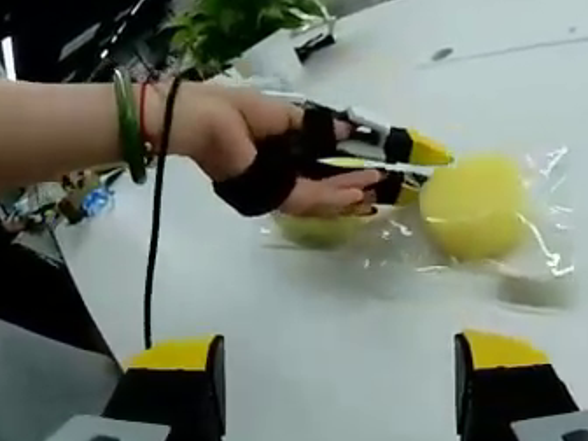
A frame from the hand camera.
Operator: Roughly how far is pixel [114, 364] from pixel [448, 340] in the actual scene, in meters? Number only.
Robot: 0.398
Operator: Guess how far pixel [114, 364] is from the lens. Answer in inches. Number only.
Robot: 16.0
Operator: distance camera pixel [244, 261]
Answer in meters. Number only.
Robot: 0.401
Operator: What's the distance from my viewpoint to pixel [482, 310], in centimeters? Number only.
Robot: 20.3
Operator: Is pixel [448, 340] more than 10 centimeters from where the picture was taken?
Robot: Yes
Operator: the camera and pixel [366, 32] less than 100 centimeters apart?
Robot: Yes
